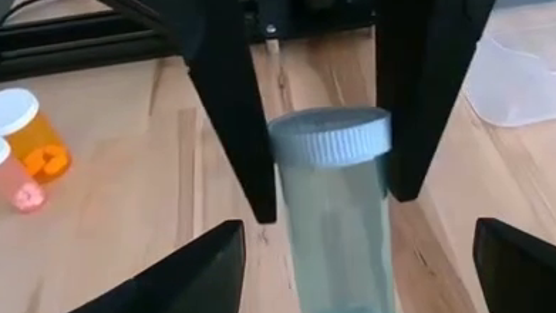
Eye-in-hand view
From the hand's current position, the white cap at x=323, y=137 is to the left.
The vertical component of the white cap at x=323, y=137's offset from the gripper axis, in the wrist image, is 2.8 centimetres up.
